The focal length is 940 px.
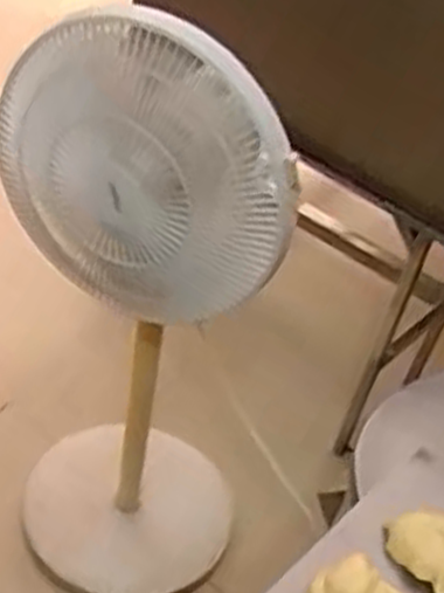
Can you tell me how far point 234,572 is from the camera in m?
1.512

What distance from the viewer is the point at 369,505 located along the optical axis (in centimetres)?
72.6

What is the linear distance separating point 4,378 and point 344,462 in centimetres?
69.5

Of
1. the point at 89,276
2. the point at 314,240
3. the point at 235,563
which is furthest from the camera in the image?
the point at 314,240

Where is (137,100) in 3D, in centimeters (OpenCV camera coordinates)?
(-8.7, -19.6, 97.7)

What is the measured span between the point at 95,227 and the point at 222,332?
0.790 meters

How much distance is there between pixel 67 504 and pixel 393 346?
2.093 ft

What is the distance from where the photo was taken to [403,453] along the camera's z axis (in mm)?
1221

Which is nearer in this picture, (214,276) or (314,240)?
(214,276)

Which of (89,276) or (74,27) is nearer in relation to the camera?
(74,27)

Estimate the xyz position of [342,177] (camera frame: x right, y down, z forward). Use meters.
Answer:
(0.186, -0.183, 1.550)

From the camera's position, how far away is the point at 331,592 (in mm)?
624

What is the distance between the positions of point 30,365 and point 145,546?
1.694 ft

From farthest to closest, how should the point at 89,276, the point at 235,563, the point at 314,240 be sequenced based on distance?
the point at 314,240 → the point at 235,563 → the point at 89,276

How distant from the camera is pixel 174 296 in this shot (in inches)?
40.51

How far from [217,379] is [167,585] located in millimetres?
409

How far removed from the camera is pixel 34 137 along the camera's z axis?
3.404ft

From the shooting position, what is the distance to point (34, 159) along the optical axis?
1048 millimetres

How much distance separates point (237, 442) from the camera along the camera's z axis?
1.684m

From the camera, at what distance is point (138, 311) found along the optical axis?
1.092 metres

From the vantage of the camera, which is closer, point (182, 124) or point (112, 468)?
point (182, 124)

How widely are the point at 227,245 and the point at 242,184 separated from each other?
0.071 m

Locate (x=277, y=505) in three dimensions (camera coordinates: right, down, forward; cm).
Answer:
(9.5, 35.4, 158.4)
